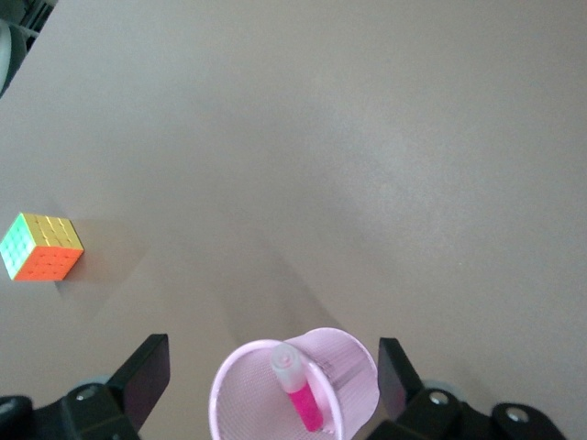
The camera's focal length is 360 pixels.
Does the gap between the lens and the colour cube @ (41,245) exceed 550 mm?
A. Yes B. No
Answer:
B. No
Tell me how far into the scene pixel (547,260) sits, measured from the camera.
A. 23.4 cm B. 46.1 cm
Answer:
A. 23.4 cm
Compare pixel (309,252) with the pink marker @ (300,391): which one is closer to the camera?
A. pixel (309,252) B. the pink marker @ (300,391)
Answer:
B. the pink marker @ (300,391)
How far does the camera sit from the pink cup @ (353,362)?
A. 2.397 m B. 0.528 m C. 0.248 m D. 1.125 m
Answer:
C. 0.248 m
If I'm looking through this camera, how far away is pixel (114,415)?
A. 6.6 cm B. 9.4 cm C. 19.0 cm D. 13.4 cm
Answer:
B. 9.4 cm
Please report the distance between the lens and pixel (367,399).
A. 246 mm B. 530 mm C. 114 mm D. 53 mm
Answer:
A. 246 mm
